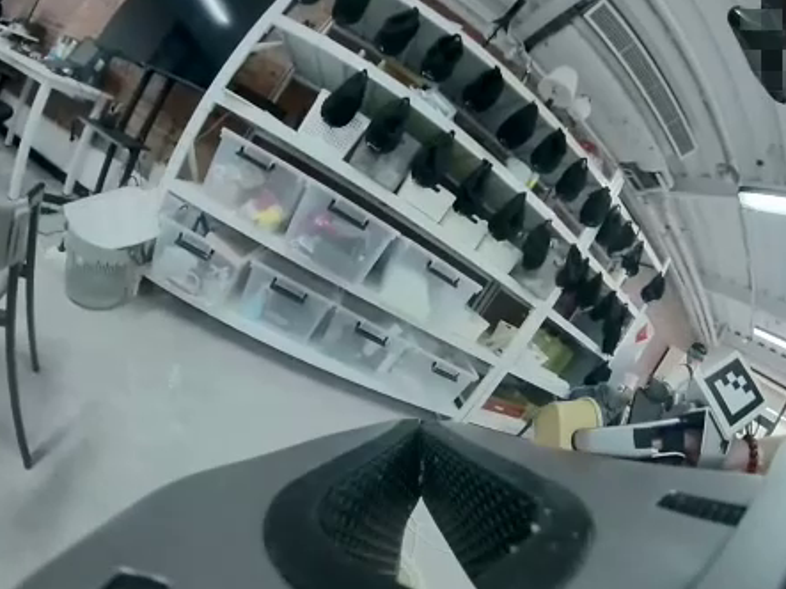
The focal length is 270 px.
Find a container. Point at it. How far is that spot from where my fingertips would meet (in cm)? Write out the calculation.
Where the fingertips would meet: at (435, 413), depth ≈ 11.0 cm
Container: at (339, 235), depth ≈ 103.9 cm
Forward = object depth - fingertip depth = 103.9 - 11.0 = 92.9 cm
Right of the fingertips ≈ -31.5 cm
Down from the fingertips ≈ -27.4 cm
Total distance = √(forward² + right² + down²) = √(92.9² + (-31.5)² + (-27.4)²) = 101.8 cm
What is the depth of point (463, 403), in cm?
167.6
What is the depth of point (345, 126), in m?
1.005
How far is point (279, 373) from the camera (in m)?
1.225
